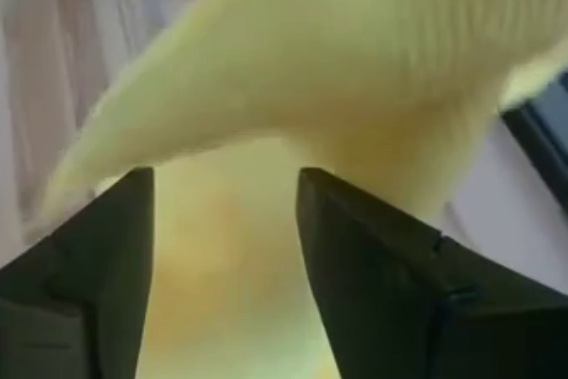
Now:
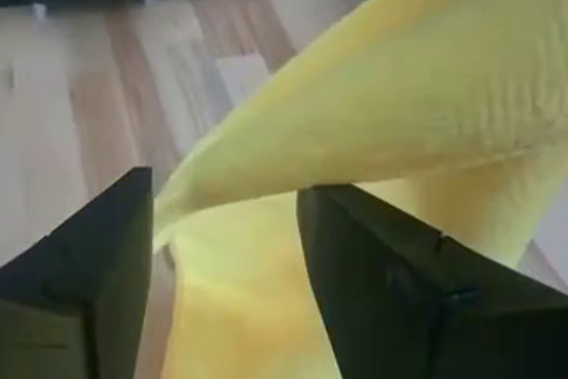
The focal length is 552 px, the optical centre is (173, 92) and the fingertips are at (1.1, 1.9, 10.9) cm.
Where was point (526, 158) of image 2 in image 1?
[456, 96]
